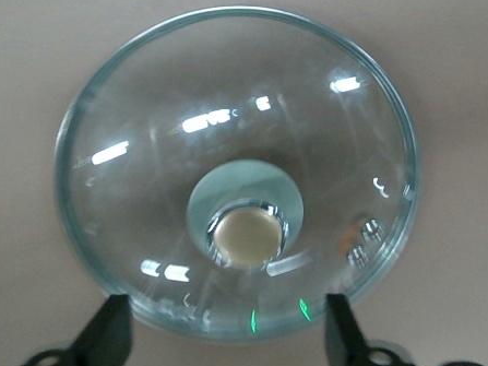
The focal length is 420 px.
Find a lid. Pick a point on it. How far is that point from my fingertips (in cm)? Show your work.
Where the fingertips would meet: at (227, 311), depth ≈ 16.4 cm
Lid: at (176, 167), depth ≈ 27.8 cm
Ahead = object depth - fingertip depth = 27.8 - 16.4 = 11.4 cm
Right of the fingertips ≈ -4.1 cm
Down from the fingertips ≈ -5.1 cm
Distance = √(ahead² + right² + down²) = √(11.4² + (-4.1)² + (-5.1)²) = 13.1 cm
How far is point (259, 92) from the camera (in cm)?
26.5
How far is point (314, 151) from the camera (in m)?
0.28
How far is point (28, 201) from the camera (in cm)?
28.0
